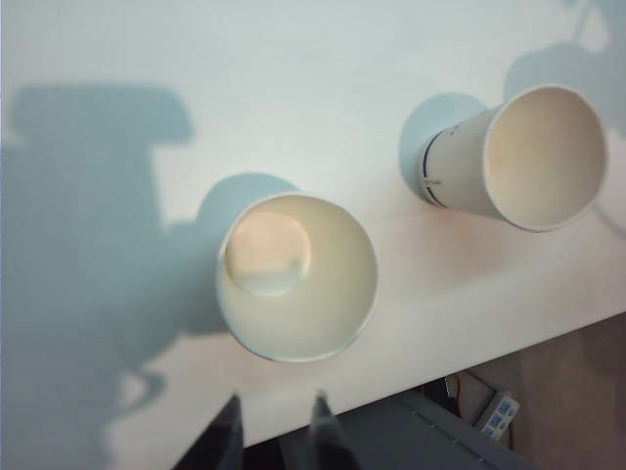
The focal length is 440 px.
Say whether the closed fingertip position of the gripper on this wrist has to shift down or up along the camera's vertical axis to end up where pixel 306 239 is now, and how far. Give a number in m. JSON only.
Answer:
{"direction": "up", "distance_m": 0.036}

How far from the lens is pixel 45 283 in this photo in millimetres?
235

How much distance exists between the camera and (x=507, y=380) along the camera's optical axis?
1.214 m

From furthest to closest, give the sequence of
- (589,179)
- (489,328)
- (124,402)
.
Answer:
(489,328) > (124,402) > (589,179)

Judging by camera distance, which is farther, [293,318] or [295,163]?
[295,163]

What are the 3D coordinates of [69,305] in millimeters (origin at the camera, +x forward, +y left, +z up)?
(239, 135, -37)

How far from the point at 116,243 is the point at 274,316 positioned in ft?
0.311

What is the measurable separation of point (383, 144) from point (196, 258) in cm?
13.5

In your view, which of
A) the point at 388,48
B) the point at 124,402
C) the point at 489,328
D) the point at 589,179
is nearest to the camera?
the point at 589,179

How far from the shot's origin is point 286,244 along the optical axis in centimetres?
26.8

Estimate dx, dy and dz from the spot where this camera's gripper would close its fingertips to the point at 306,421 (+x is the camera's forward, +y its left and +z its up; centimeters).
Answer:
(18.9, 0.0, -8.0)

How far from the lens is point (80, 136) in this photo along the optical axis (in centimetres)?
23.4

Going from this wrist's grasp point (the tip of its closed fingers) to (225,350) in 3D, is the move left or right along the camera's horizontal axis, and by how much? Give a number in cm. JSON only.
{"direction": "left", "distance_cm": 4.8}

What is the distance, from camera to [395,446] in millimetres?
730

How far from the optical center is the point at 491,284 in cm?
31.4

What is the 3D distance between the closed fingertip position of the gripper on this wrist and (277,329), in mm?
124

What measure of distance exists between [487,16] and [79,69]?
25.0 cm

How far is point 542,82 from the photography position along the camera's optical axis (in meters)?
0.311

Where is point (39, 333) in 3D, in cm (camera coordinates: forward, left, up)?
(23.6, 14.9, -5.2)

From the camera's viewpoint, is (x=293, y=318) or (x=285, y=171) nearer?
(x=293, y=318)

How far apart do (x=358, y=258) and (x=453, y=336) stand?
13.8 centimetres

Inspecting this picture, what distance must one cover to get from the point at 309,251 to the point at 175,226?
0.261 ft

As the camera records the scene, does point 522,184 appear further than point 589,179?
Yes

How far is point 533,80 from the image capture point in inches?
12.14

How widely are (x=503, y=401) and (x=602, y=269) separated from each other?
3.224 feet

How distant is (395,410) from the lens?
83.9 cm

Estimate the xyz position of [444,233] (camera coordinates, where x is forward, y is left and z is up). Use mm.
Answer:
(300, -83, 2)
